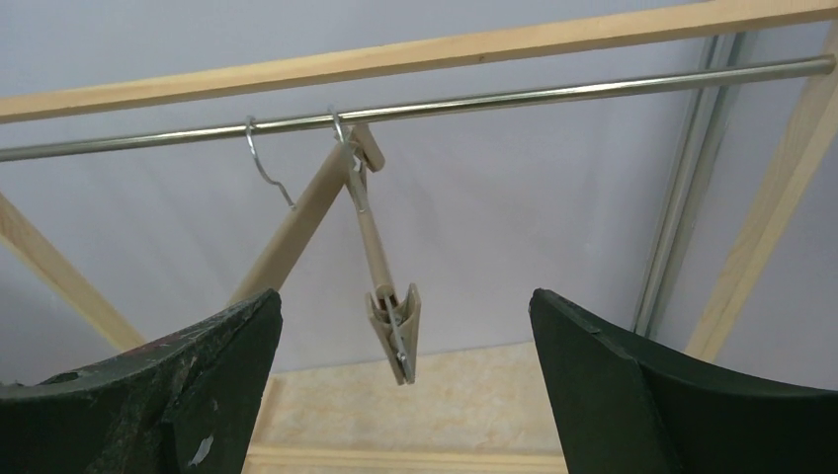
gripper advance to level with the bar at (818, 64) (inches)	5.5
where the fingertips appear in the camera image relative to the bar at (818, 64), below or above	below
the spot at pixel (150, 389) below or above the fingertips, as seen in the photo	below
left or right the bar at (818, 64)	right
